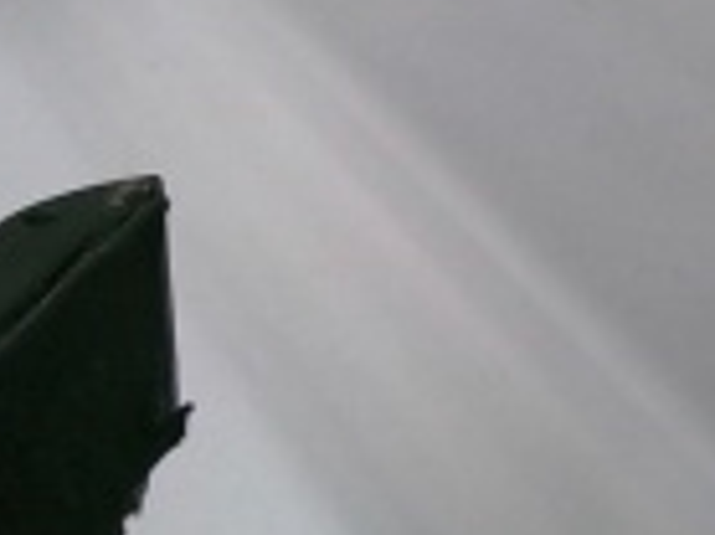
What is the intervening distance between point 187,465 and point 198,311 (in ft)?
0.108

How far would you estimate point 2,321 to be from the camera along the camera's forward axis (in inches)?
2.94

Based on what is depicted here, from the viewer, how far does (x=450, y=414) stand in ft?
0.685

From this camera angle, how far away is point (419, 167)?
0.241m

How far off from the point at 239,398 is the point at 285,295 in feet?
0.076

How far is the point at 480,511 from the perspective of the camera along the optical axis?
0.198 m

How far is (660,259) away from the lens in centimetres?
21.5

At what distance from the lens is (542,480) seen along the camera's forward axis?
0.198 meters

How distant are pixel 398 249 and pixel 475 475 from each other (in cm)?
5.2

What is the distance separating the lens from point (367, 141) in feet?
0.817

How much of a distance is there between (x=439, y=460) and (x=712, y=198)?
76mm

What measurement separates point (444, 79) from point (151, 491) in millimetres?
107

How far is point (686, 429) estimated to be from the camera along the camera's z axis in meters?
0.195

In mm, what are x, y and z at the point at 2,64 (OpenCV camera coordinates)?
(-87, -51, 291)

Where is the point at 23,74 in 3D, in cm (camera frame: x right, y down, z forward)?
(-8.1, -4.8, 28.7)

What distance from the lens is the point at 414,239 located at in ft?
0.760

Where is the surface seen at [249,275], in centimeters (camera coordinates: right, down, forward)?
(-2.1, 0.1, 23.7)

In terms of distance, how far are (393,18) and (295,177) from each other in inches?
1.96
